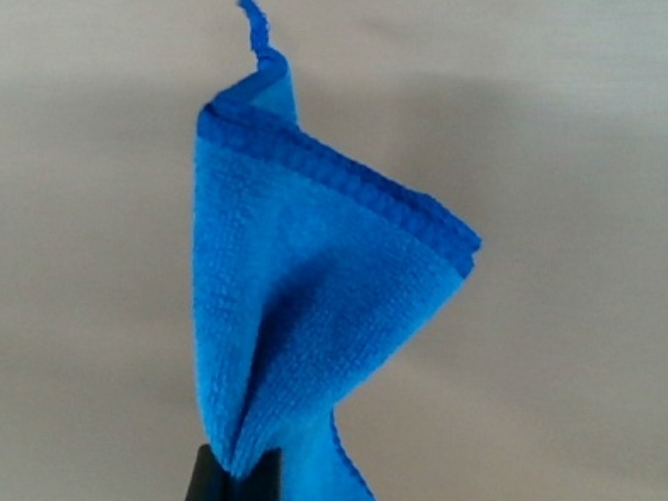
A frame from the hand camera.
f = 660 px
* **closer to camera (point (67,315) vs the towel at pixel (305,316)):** towel at pixel (305,316)
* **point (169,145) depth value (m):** 0.343
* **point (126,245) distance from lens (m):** 0.363
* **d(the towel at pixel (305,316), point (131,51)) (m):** 0.248
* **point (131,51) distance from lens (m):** 0.335
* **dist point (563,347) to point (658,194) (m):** 0.082
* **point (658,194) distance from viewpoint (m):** 0.298
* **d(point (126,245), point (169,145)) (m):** 0.064
